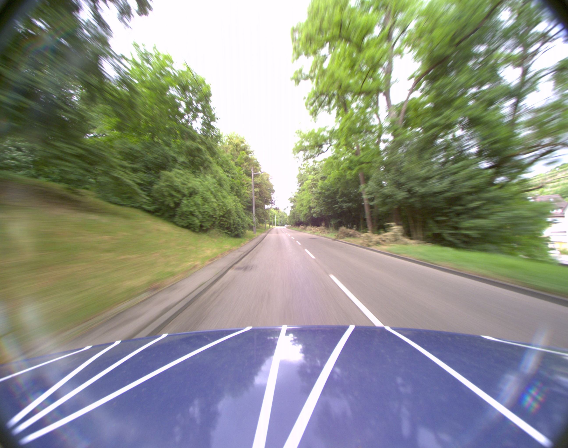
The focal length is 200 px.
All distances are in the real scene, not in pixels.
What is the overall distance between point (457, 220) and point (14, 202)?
18.9 metres

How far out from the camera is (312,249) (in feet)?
41.1

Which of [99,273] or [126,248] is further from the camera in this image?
[126,248]

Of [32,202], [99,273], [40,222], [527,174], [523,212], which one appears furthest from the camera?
[527,174]

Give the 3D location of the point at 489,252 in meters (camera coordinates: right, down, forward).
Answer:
(9.15, 1.16, 8.93)

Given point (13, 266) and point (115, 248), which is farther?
point (115, 248)

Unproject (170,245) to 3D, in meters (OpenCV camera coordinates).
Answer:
(-5.05, 0.87, 8.81)

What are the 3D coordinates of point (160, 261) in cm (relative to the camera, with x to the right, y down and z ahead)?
(-420, 121, 671)

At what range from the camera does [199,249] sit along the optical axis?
10.00 metres

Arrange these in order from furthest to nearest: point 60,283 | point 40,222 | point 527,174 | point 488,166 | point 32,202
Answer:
point 527,174 → point 488,166 → point 32,202 → point 40,222 → point 60,283

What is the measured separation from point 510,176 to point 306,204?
25802 millimetres

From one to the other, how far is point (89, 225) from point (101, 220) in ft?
4.82

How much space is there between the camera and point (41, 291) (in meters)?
3.72

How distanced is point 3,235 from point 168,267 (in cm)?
377

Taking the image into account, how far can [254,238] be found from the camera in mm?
21827

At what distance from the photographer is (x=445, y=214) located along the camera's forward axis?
37.2ft

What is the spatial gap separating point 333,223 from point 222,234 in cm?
1750

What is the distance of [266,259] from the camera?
9.71 metres

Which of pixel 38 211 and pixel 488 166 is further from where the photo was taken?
pixel 488 166

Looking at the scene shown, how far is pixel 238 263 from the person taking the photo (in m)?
8.69

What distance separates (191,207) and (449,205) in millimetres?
15207

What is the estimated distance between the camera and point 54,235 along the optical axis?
19.4 ft

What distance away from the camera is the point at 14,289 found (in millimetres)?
3607
